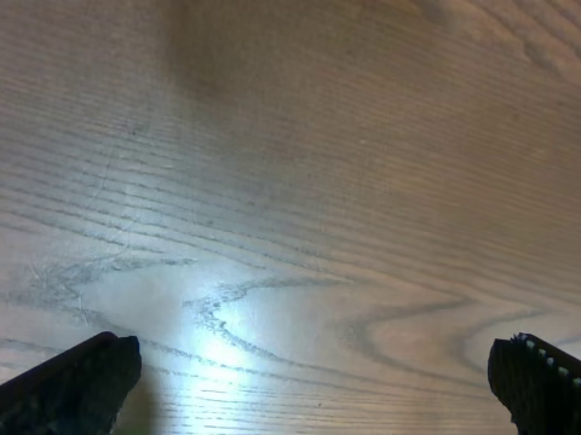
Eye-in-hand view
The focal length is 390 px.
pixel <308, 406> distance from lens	308 millimetres.
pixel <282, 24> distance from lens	222 millimetres.
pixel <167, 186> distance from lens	237 millimetres.
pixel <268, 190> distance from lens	250 millimetres.
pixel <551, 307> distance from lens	332 millimetres.
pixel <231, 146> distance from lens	237 millimetres.
